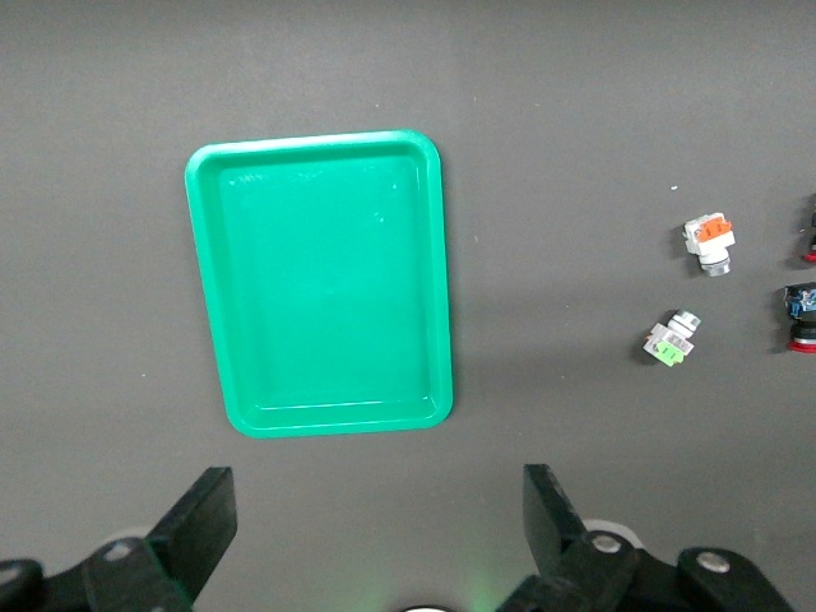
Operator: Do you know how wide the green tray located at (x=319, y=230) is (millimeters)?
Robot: 261 millimeters.
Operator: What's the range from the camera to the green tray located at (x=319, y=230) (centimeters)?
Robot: 54.5 centimeters.
